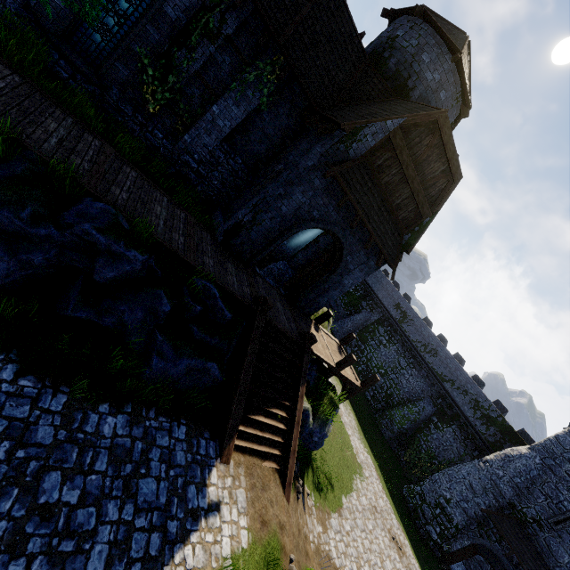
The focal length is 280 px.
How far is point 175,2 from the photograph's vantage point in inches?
341

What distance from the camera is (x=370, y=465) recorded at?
20.7 meters

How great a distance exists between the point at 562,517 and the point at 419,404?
11.7 m

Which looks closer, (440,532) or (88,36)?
(88,36)

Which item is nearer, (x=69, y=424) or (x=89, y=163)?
(x=69, y=424)

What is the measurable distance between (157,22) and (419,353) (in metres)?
33.9

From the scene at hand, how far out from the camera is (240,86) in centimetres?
1021

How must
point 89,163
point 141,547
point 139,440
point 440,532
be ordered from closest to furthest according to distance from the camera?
point 141,547, point 139,440, point 89,163, point 440,532

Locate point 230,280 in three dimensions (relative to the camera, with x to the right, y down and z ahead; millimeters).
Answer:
(-1836, -164, 9555)

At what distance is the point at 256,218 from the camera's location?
413 inches

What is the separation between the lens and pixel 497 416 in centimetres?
2533

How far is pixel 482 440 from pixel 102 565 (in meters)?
30.5

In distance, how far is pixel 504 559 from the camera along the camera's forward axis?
63.0 ft

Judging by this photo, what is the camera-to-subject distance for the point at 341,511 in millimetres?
14062

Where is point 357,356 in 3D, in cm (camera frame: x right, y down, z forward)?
(938, 926, 3681)

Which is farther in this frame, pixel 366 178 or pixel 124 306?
pixel 366 178

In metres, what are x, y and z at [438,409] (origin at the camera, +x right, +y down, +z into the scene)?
(15.43, 12.48, 28.62)

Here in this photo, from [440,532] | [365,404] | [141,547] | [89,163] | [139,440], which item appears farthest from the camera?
[365,404]

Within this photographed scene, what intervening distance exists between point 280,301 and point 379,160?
6.81 metres

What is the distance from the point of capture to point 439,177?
11.4 metres

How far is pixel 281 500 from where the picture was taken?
8.65m

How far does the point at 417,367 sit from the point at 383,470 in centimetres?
1289

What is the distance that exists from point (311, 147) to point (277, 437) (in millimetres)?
10453
